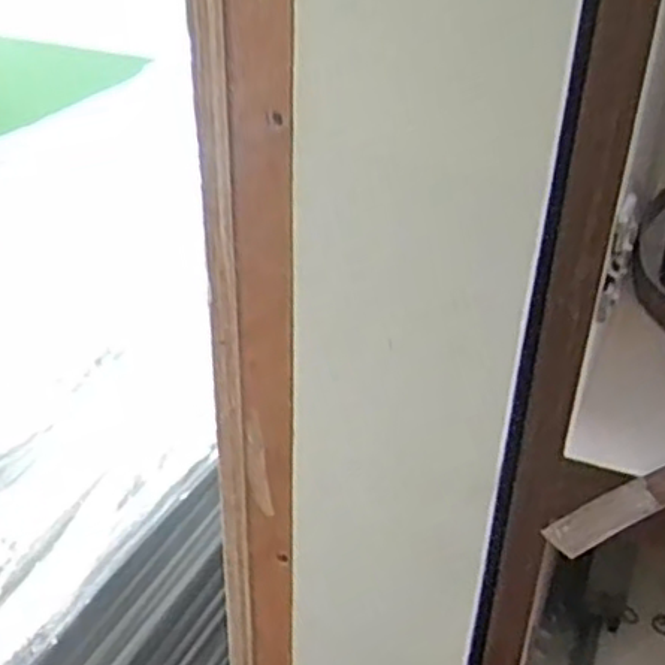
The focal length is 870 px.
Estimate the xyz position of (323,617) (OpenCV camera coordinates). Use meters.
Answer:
(-0.006, 0.178, 0.528)

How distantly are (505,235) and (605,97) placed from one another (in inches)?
2.57

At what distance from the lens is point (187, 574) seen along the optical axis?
2.407 ft

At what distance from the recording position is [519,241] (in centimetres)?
36.7

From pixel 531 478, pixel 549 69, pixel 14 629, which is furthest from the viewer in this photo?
pixel 14 629

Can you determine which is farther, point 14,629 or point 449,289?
point 14,629

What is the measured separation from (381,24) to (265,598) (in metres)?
0.35

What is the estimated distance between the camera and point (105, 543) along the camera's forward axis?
2.073 feet

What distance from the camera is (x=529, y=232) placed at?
1.203 feet

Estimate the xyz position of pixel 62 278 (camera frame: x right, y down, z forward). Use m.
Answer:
(-0.383, -0.074, 1.257)

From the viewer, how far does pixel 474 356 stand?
403 millimetres

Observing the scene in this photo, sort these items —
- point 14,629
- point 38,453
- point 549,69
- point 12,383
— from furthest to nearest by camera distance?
point 12,383
point 38,453
point 14,629
point 549,69

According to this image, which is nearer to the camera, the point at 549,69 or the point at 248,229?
the point at 549,69

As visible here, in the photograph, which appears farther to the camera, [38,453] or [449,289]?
[38,453]

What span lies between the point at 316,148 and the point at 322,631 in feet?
1.00

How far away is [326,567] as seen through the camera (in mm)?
507

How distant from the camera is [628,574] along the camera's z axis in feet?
2.02

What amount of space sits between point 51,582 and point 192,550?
0.14 metres

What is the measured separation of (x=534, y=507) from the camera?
0.44 m

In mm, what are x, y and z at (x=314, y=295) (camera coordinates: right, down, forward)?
(-8, -17, 422)

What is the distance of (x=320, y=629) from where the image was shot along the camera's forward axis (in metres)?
0.53

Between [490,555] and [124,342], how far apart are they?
76.0 centimetres

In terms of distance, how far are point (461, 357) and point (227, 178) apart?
13.8 centimetres
